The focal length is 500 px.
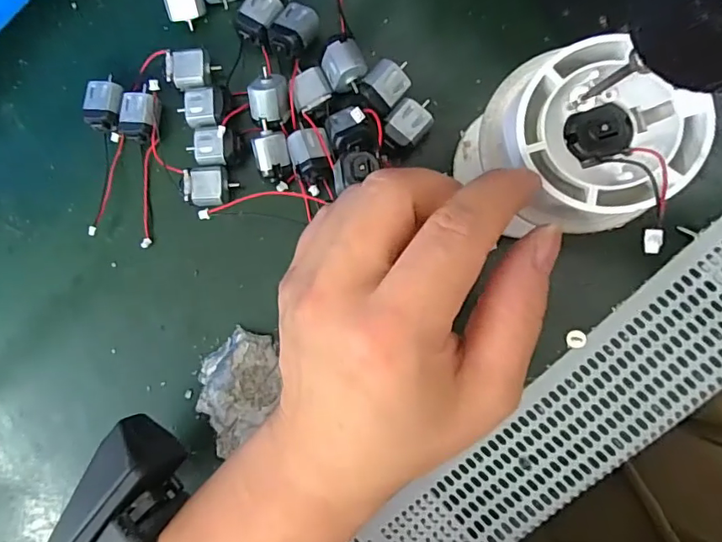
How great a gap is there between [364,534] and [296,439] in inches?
4.43

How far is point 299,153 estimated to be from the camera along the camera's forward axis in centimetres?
22.9

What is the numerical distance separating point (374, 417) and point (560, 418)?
140mm

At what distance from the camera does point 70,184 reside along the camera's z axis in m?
0.252

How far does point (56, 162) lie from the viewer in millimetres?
252

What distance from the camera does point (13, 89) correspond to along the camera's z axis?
24.9 cm

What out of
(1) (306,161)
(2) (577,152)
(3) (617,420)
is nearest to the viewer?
(2) (577,152)

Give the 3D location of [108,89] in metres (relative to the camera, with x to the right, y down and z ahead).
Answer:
(-0.130, -0.093, 0.235)

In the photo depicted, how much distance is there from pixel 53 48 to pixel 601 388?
1.062ft

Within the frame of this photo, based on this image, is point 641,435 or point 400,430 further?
point 641,435

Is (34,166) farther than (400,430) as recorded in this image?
Yes

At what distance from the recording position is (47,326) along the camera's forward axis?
0.259m

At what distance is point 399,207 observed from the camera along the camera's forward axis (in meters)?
0.146

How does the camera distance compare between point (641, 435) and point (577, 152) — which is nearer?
point (577, 152)

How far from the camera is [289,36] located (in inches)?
8.98

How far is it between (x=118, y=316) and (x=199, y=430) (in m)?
0.076

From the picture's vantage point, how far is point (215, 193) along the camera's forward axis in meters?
0.240

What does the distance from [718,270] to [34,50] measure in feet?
1.151

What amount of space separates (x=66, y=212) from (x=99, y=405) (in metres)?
0.109

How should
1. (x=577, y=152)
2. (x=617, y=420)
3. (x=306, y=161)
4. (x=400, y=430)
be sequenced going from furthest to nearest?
(x=617, y=420) > (x=306, y=161) > (x=577, y=152) > (x=400, y=430)

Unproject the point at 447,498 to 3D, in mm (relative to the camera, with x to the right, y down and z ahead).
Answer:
(38, 108, 255)

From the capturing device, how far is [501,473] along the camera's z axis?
0.255 m

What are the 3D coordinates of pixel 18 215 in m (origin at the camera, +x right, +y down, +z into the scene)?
(-0.194, -0.031, 0.255)
